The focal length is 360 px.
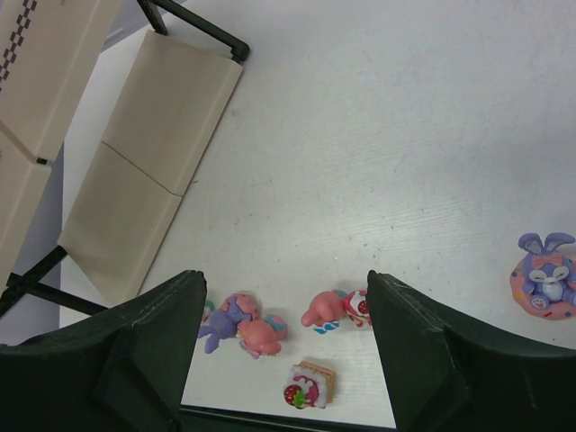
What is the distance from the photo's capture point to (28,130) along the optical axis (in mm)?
401

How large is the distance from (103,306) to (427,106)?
59.2cm

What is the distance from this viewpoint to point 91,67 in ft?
1.253

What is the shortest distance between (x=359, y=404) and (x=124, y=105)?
2.036 ft

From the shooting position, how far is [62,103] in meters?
0.376

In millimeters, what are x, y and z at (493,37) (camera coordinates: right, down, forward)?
(230, -197, 389)

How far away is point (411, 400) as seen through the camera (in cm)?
9.0

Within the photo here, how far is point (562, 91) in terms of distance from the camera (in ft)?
1.149

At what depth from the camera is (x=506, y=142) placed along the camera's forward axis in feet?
1.210

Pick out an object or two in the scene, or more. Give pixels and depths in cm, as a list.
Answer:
- pink donut [544, 276]: 30.4 cm

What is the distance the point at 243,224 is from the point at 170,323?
423mm

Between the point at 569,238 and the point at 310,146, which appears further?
the point at 310,146

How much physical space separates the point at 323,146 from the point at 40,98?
1.122 ft

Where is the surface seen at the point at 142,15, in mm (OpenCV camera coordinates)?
(-288, -399, 702)

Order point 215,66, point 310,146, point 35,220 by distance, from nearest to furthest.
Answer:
point 310,146 → point 215,66 → point 35,220

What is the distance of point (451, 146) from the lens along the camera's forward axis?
1.298ft

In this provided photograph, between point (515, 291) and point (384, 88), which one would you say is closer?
point (515, 291)

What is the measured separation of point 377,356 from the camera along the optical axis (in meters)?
0.406
